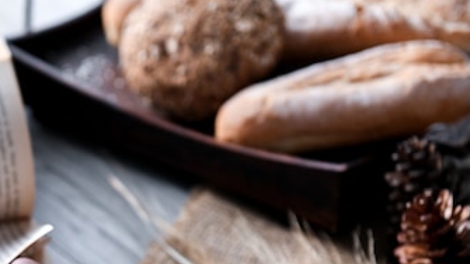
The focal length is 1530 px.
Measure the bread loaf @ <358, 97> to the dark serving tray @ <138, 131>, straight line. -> approx. 15.1 cm
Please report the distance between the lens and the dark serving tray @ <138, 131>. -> approx. 100.9 cm
